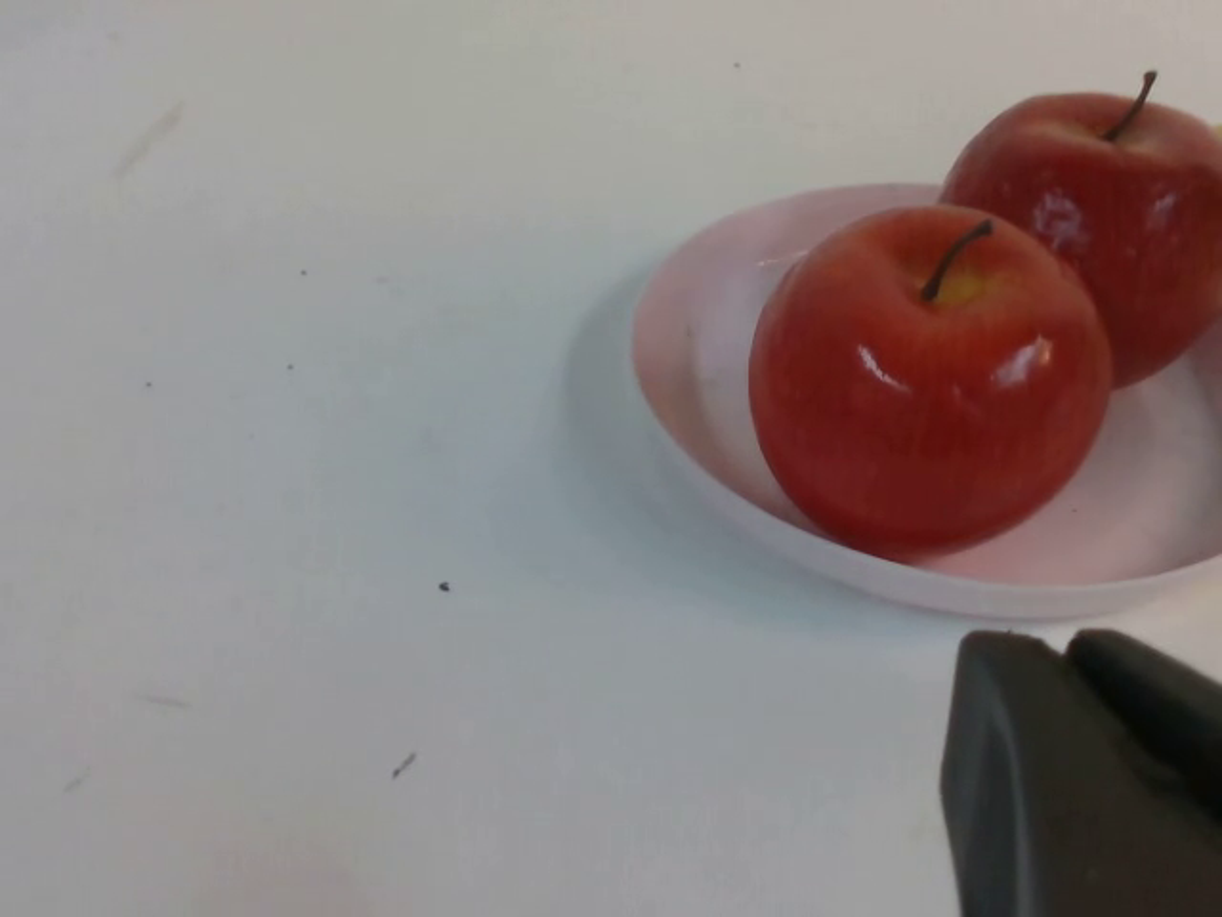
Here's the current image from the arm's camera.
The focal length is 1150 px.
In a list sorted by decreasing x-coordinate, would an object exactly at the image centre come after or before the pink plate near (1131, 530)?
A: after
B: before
A
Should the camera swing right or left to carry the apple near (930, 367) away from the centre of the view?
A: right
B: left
B
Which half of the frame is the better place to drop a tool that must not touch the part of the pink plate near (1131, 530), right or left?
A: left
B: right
A
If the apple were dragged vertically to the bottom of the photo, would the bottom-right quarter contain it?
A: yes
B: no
A
